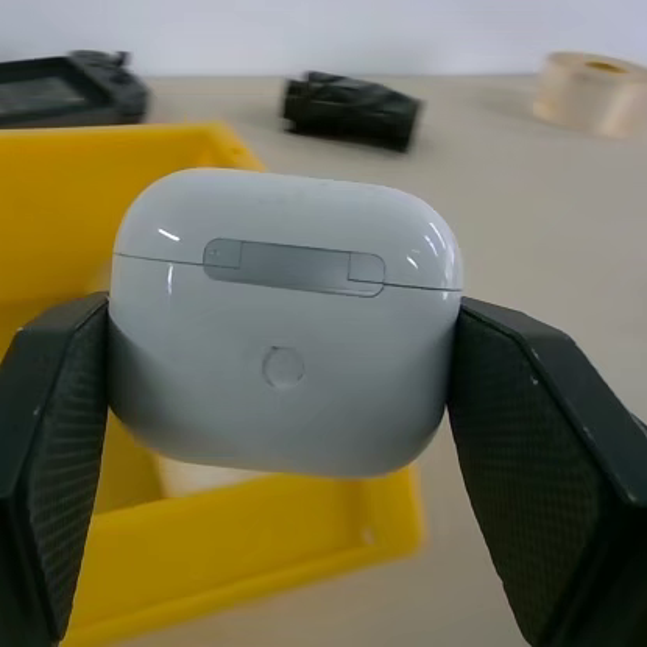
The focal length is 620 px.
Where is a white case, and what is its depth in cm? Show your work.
Location: (286, 315)
Endpoints: (109, 307), (450, 341)
Span in pixels = sqrt((450 - 109)**2 + (341 - 307)**2) = 343 px
Physical span ~ 5.0 cm
Distance from the camera = focal length * physical span / span in pixels = 620 * 5.0 / 343 = 9.0 cm
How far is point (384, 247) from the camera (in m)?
0.087
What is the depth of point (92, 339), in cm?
8.7
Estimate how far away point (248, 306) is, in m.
0.087
